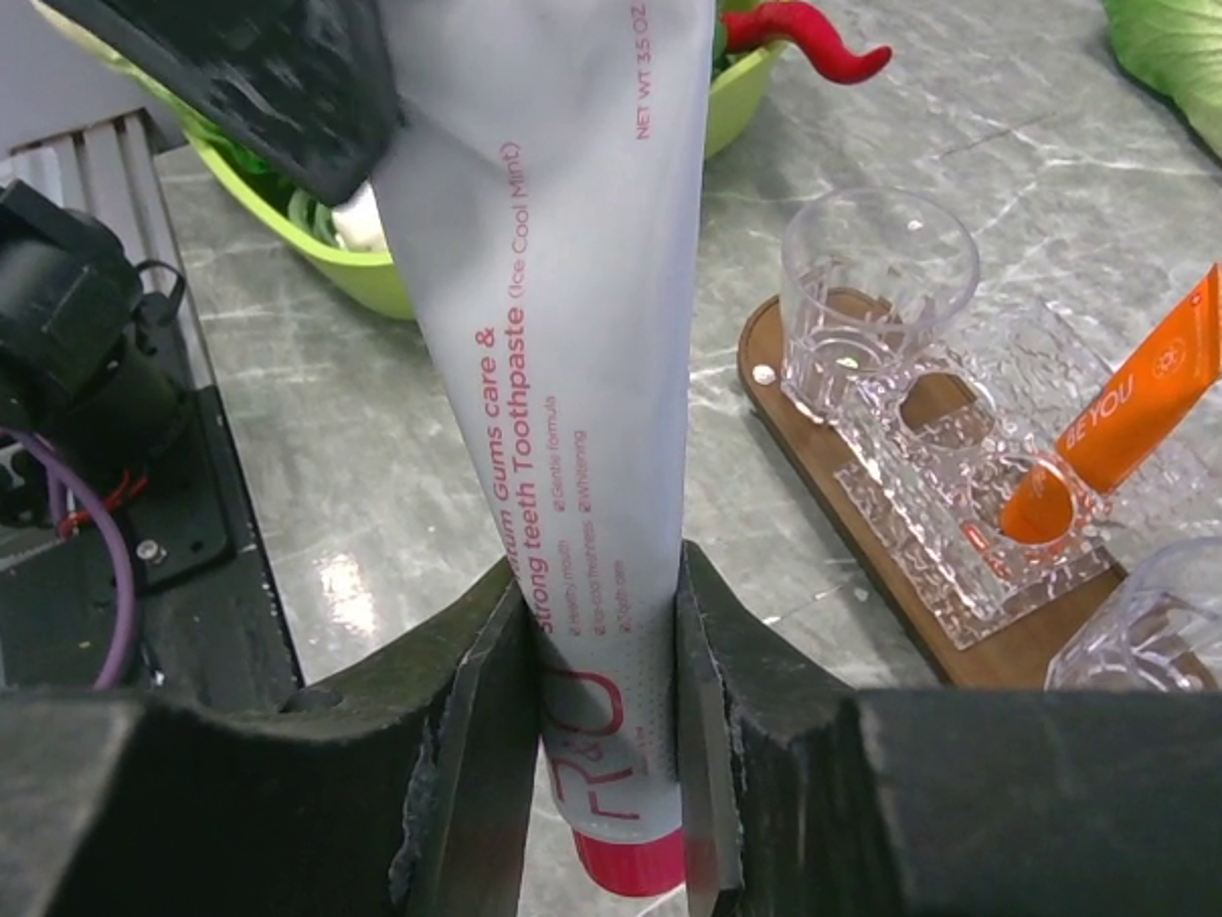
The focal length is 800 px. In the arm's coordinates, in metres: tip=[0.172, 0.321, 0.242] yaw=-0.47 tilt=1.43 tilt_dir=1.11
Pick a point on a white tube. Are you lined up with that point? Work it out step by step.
White tube: at (539, 175)
Where the gripper would land if it went straight down: (609, 557)
Offset right in the picture ≈ -0.002 m
Offset up in the picture ≈ 0.013 m
Picture right, in the arm's axes = (cos(yaw), sin(yaw)) = (cos(-0.47), sin(-0.47)) = (0.892, -0.453)
Picture up, in the arm's axes = (-sin(yaw), cos(yaw)) = (0.453, 0.892)
Move = offset right * picture right + offset up * picture up = -0.002 * (0.892, -0.453) + 0.013 * (0.453, 0.892) = (0.004, 0.013) m
New position = tip + move = (0.172, 0.321) + (0.004, 0.013) = (0.176, 0.334) m
Distance to move = sqrt(0.004^2 + 0.013^2) = 0.014 m
Lined up (within 0.02 m)? 0.014 < 0.02, so yes
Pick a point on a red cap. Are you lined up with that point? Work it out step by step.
Red cap: at (626, 869)
Where the gripper would land if it went straight down: (609, 557)
Offset right in the picture ≈ 0.001 m
Offset up in the picture ≈ -0.050 m
Picture right, in the arm's axes = (cos(yaw), sin(yaw)) = (cos(-0.47), sin(-0.47)) = (0.892, -0.453)
Picture up, in the arm's axes = (-sin(yaw), cos(yaw)) = (0.453, 0.892)
Move = offset right * picture right + offset up * picture up = 0.001 * (0.892, -0.453) + (-0.050) * (0.453, 0.892) = (-0.022, -0.045) m
New position = tip + move = (0.172, 0.321) + (-0.022, -0.045) = (0.150, 0.276) m
Distance to move = sqrt((-0.022)^2 + (-0.045)^2) = 0.050 m
Lined up (within 0.02 m)? 0.050 >= 0.02, so no
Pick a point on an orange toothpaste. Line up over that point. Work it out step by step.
Orange toothpaste: at (1174, 367)
Where the gripper would land if it went straight down: (609, 557)
Offset right in the picture ≈ 0.170 m
Offset up in the picture ≈ 0.095 m
Picture right, in the arm's axes = (cos(yaw), sin(yaw)) = (cos(-0.47), sin(-0.47)) = (0.892, -0.453)
Picture up, in the arm's axes = (-sin(yaw), cos(yaw)) = (0.453, 0.892)
Move = offset right * picture right + offset up * picture up = 0.170 * (0.892, -0.453) + 0.095 * (0.453, 0.892) = (0.195, 0.008) m
New position = tip + move = (0.172, 0.321) + (0.195, 0.008) = (0.367, 0.329) m
Distance to move = sqrt(0.195^2 + 0.008^2) = 0.195 m
Lined up before the move (within 0.02 m)? 0.195 >= 0.02, so no
